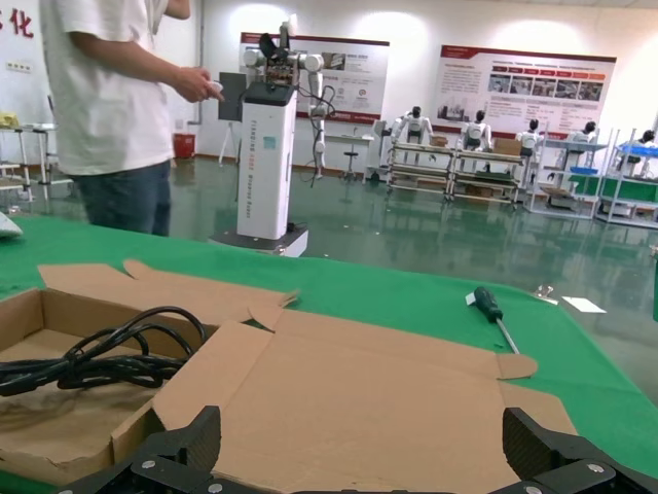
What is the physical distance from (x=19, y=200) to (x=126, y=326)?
4788 mm

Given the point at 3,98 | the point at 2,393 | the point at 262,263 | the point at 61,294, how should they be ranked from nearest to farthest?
the point at 2,393 < the point at 61,294 < the point at 262,263 < the point at 3,98

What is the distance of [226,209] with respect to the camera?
422.2cm

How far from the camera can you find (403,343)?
1.440 feet

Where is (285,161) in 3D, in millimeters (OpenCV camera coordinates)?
(-289, -557, 2542)

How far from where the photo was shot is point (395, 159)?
21.562ft

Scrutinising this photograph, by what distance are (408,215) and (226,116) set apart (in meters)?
3.613

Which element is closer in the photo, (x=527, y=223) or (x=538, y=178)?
(x=527, y=223)

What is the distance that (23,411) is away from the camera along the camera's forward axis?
1.156 ft

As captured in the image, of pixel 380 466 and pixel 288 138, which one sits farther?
pixel 288 138

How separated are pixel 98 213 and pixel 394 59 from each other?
20.777 ft

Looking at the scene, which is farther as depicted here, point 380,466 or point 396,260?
point 396,260

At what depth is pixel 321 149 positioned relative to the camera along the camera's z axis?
3057 millimetres

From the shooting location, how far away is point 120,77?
105.6 cm

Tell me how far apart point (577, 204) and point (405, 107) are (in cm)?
304.1

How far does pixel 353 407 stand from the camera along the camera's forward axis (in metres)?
0.339

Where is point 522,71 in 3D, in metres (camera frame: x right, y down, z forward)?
(3.004, -2.790, 6.260)

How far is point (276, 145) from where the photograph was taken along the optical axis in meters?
2.486

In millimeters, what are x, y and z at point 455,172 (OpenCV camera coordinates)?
(1959, -1211, 6320)

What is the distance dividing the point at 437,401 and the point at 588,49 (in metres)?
7.578

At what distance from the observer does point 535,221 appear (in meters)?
5.429

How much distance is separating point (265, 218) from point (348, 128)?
15.158 ft

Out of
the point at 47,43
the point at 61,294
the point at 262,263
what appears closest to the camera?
the point at 61,294
